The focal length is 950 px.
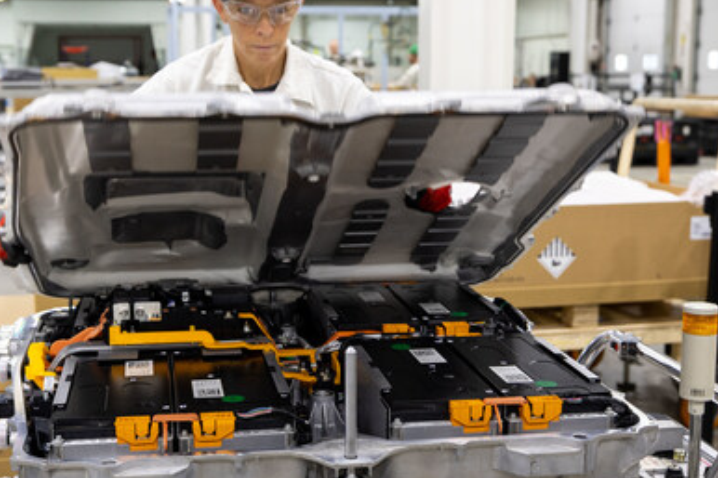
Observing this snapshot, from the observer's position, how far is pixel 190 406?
1.38 meters

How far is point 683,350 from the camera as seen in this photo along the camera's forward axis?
1586 mm

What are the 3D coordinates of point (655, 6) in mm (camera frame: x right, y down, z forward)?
(4553, -3574, 14853)

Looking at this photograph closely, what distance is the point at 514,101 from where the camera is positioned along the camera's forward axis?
1371 mm

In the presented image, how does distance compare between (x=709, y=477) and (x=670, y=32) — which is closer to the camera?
(x=709, y=477)

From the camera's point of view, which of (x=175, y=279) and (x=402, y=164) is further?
(x=175, y=279)

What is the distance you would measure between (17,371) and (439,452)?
71cm

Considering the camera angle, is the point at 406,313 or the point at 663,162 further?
the point at 663,162

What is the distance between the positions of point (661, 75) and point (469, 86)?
362 inches

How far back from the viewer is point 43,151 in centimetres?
136

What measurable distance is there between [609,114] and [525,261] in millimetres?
2336

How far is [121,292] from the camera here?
5.86 feet

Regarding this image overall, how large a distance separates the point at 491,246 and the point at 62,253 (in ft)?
2.86

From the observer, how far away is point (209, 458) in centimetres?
129

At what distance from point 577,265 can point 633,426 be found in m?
2.35

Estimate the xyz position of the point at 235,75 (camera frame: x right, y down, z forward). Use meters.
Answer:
(-0.30, -0.39, 2.26)

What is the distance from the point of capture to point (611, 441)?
1410 millimetres

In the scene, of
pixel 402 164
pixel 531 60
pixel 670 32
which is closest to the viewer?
pixel 402 164

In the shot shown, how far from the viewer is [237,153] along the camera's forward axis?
149 cm

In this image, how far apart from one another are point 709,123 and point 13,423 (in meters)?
11.7

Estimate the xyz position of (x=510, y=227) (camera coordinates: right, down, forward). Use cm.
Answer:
(30, -2, 193)

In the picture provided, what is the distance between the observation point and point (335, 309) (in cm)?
183

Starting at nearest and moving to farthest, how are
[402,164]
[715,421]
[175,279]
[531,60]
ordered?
[402,164], [175,279], [715,421], [531,60]
